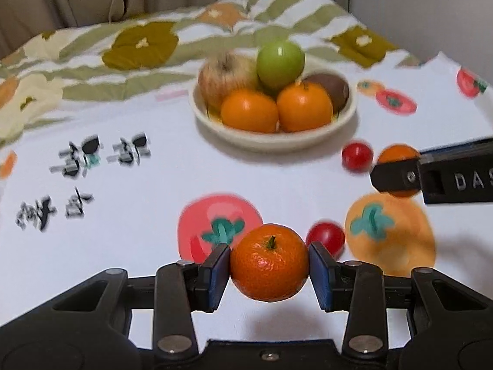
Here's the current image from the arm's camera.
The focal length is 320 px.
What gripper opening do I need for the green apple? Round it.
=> Around 5 cm
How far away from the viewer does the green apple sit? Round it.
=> Around 33 cm
